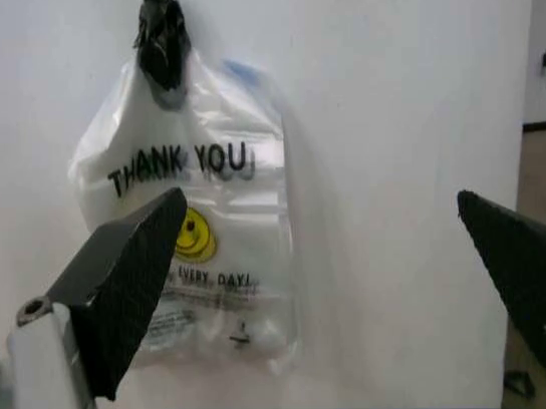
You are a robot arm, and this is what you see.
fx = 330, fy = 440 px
Please give distance of pixel (x=474, y=344) from pixel (x=379, y=306). A rough figure will do. Answer in a sentence. -> Taking depth into account, pixel (x=474, y=344) and pixel (x=379, y=306) are 170 millimetres apart.
I want to know how far pixel (x=361, y=7) is from the camera. A rough figure will do. Answer in a sentence. -> The z-distance from the camera to pixel (x=361, y=7) is 441 millimetres.
At what distance from the camera does pixel (x=436, y=115) appear? A rough figure will do. Answer in a sentence. -> In this image, the depth of pixel (x=436, y=115) is roughly 463 millimetres.
I'd like the distance from the camera to pixel (x=474, y=344). A rough figure will do. Answer in a sentence. -> The camera depth at pixel (x=474, y=344) is 537 millimetres.
how much deeper in the frame is pixel (x=35, y=230) than pixel (x=60, y=18)
A rough figure will do. Answer in a sentence. -> From the camera, pixel (x=35, y=230) is more distant than pixel (x=60, y=18) by 81 millimetres.
depth of pixel (x=379, y=306)
A rough figure will do. Answer in a sentence. -> The z-distance from the camera to pixel (x=379, y=306) is 536 millimetres.
